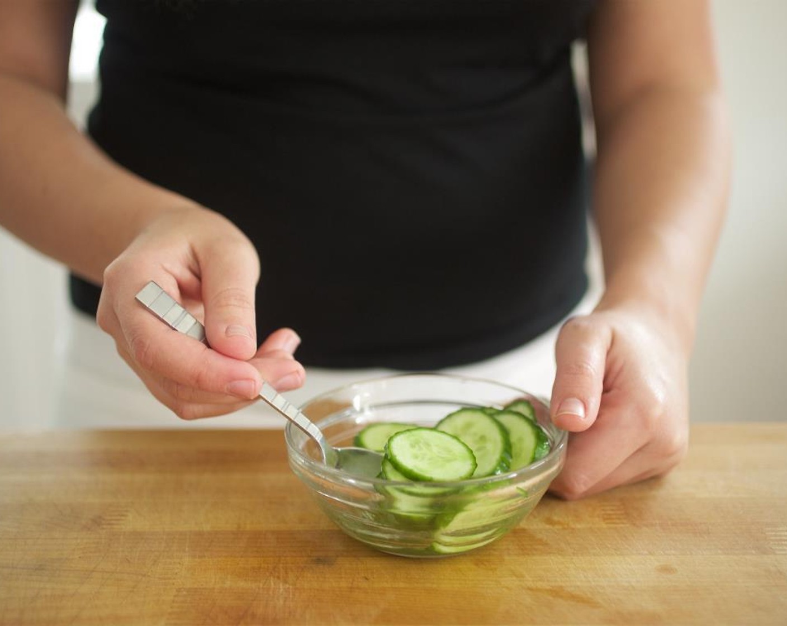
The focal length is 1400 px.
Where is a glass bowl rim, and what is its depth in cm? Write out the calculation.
Position in the image: (466, 483)
Endpoints: (284, 438), (567, 440)
Apparent span = √((567 - 284)² + (440 - 438)²) = 283 px
True span ≈ 12.8 cm
Depth = focal length × true span / apparent span = 1400 × 12.8 / 283 = 63.3 cm
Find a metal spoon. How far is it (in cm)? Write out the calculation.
Position in the image: (268, 394)
Endpoints: (141, 290), (372, 477)
Apparent span = √((372 - 141)² + (477 - 290)²) = 297 px
True span ≈ 14.1 cm
Depth = focal length × true span / apparent span = 1400 × 14.1 / 297 = 66.5 cm
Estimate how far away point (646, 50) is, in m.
0.88
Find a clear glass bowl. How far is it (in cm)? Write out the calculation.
Position in the image: (420, 501)
Endpoints: (287, 446), (547, 487)
Apparent span = √((547 - 287)² + (487 - 446)²) = 263 px
True span ≈ 11.9 cm
Depth = focal length × true span / apparent span = 1400 × 11.9 / 263 = 63.3 cm
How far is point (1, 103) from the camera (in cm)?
81.7
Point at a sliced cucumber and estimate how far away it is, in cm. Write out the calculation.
Position in the image: (430, 455)
Endpoints: (385, 447), (477, 464)
Apparent span = √((477 - 385)² + (464 - 447)²) = 94 px
True span ≈ 4.2 cm
Depth = focal length × true span / apparent span = 1400 × 4.2 / 94 = 62.6 cm
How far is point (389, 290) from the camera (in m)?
0.86
